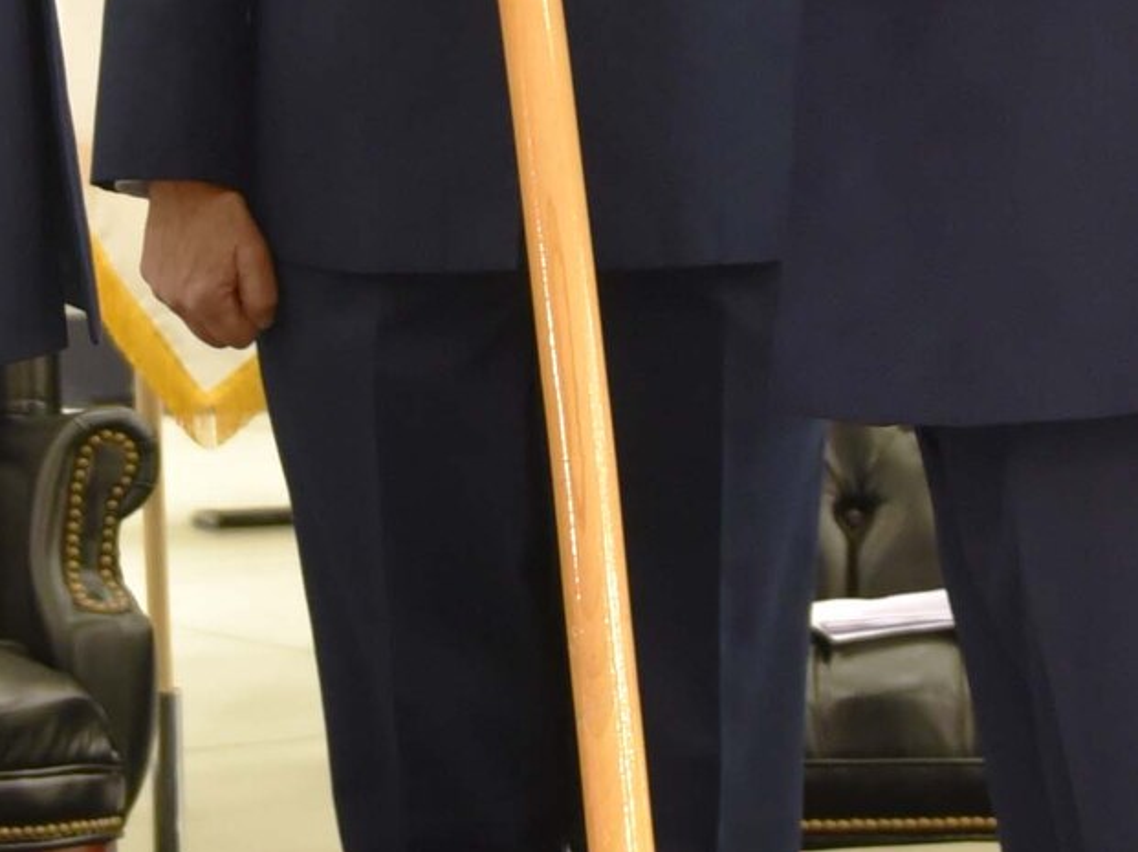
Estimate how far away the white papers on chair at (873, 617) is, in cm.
346.1
